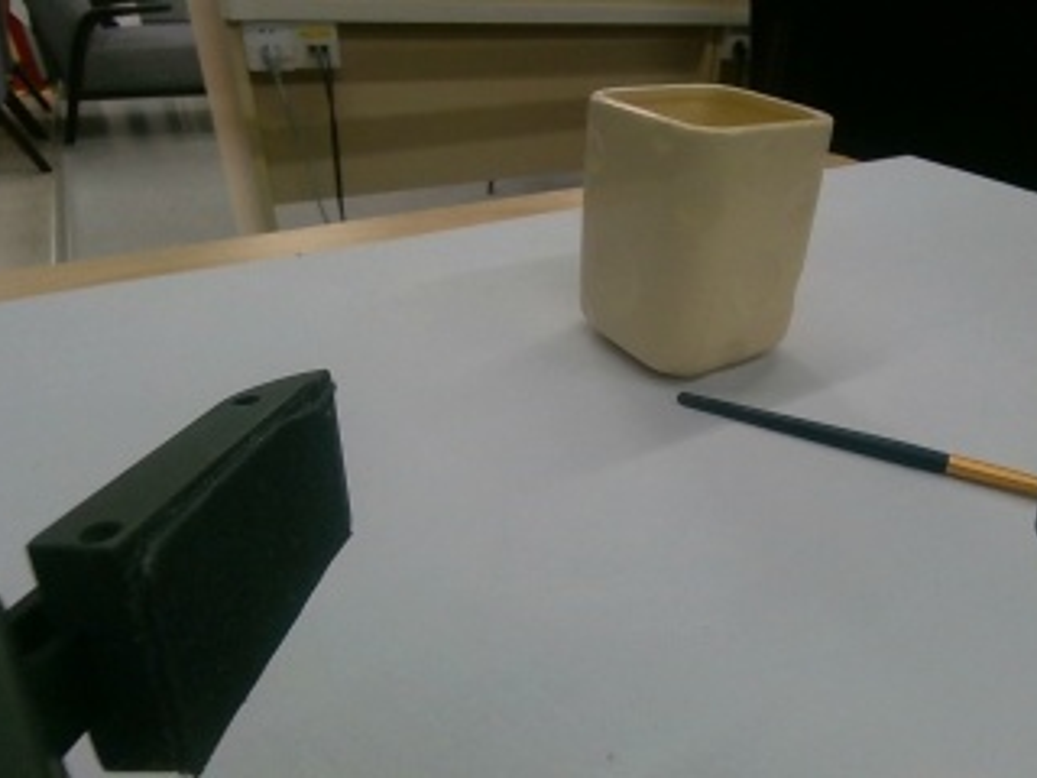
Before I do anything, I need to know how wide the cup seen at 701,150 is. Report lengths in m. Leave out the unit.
0.098
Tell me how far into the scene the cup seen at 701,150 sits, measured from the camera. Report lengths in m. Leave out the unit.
0.259
